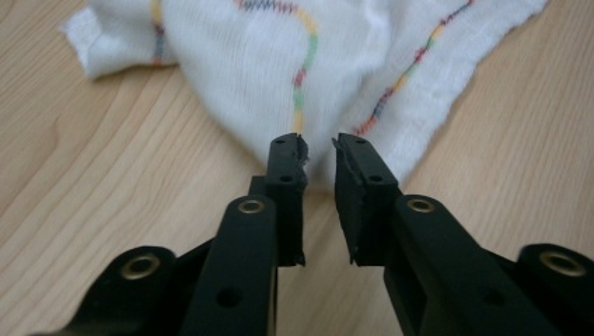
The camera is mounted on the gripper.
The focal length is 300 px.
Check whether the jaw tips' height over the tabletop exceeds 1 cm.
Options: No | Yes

Yes

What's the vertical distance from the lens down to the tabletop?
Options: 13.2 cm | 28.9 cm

13.2 cm

